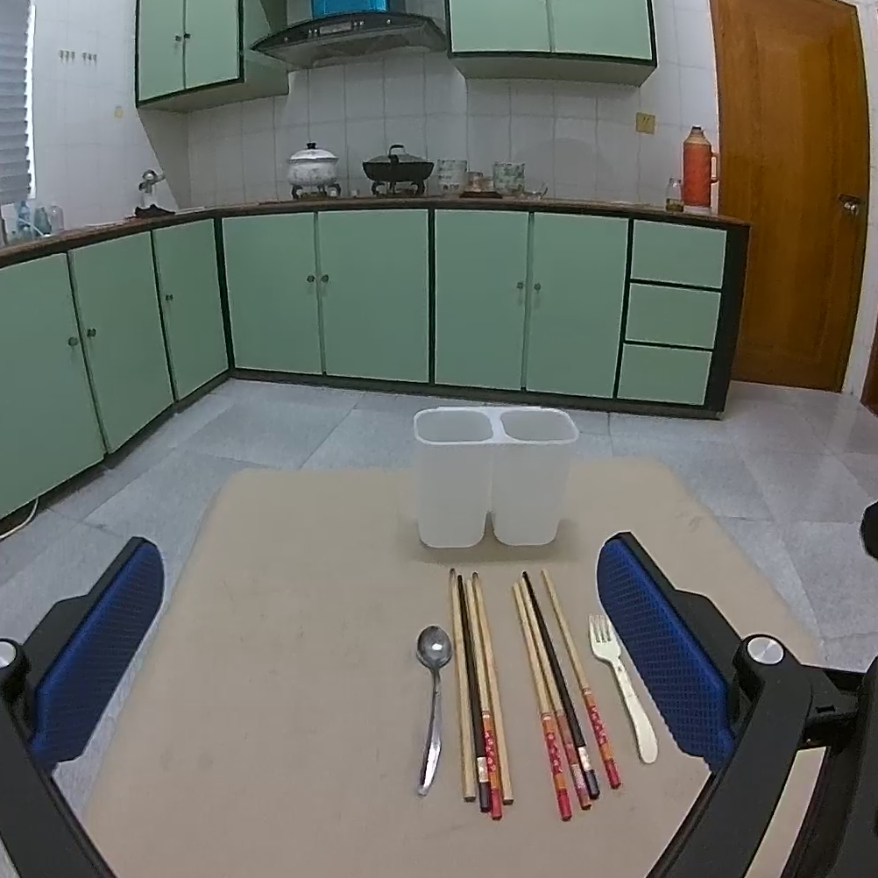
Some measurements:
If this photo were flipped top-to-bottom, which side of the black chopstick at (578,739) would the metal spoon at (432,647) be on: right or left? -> Left
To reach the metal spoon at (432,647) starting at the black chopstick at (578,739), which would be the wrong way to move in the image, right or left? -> Right
